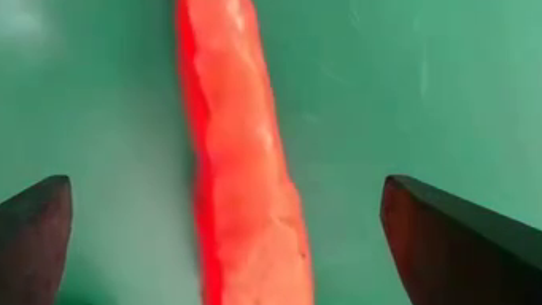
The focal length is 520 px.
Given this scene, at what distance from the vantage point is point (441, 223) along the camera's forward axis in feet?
0.323

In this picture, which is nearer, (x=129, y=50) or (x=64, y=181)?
(x=64, y=181)

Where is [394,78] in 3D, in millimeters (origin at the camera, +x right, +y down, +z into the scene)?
(44, -27, 192)

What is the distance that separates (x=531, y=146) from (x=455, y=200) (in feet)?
0.420

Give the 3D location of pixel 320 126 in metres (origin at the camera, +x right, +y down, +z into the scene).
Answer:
(0.017, -0.010, 0.191)

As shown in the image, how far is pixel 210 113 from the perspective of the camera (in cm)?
14.9

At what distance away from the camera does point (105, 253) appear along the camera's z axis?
18.5 centimetres

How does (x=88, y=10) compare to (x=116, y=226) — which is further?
(x=116, y=226)

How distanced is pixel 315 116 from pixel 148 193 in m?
0.066

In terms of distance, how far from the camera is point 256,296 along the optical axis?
0.163m

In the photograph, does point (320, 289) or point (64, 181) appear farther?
point (320, 289)

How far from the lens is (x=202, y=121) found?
151 millimetres

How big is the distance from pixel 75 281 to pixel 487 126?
0.163 m

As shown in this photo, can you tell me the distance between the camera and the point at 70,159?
0.172 m

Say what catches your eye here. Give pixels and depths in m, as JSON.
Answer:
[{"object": "orange-red carrot", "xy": [232, 215], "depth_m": 0.156}]

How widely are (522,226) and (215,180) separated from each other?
84mm

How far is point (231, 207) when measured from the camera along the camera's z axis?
0.156 meters

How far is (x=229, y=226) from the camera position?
0.157 meters
